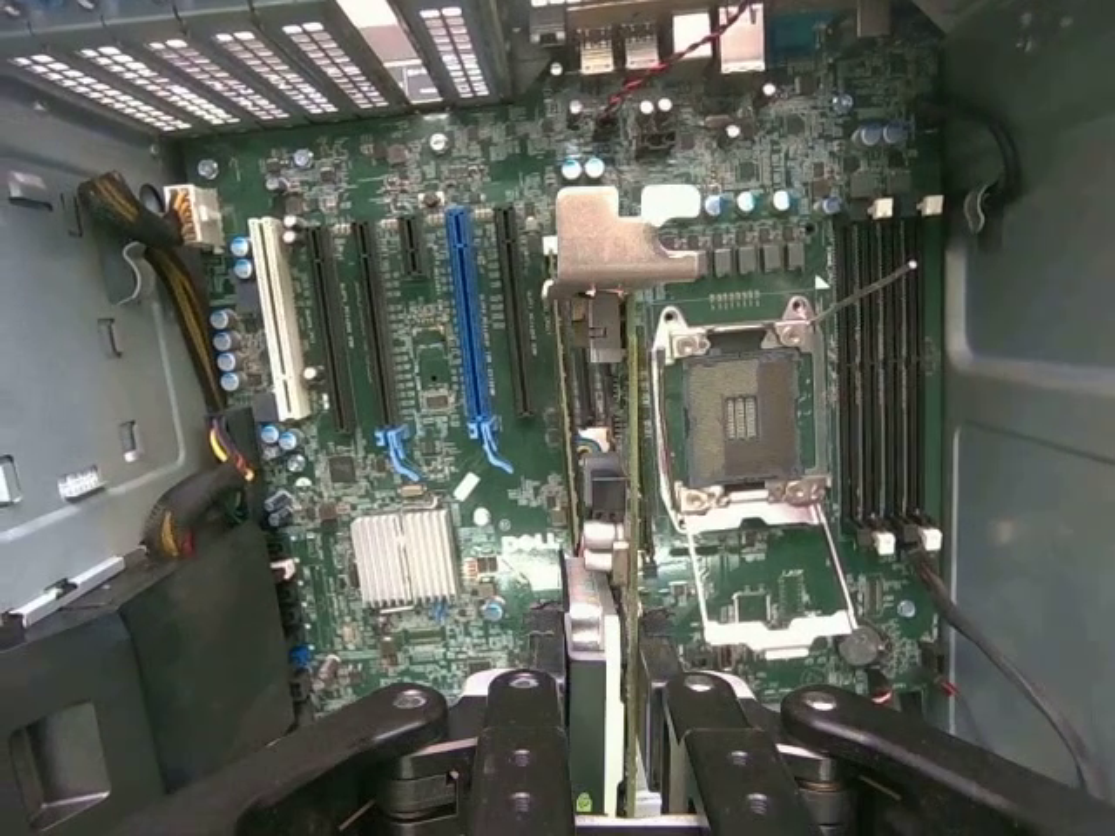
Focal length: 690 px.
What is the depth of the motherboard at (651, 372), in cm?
30.7
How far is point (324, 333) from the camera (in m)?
0.296
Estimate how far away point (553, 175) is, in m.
0.290
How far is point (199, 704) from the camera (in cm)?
23.7
